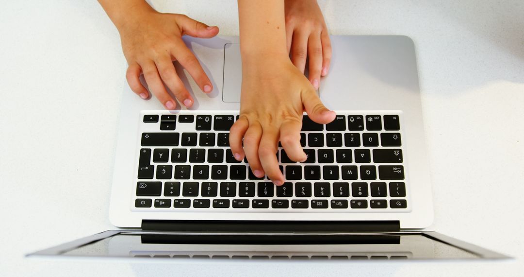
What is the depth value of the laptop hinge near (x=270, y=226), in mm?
402 mm
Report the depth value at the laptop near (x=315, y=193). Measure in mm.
407 mm
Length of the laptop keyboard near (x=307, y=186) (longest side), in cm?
26.1 cm
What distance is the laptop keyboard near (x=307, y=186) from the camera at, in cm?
40.9 cm
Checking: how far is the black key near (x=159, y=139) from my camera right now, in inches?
16.8 in
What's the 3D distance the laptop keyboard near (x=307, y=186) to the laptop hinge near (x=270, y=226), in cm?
5.3 cm
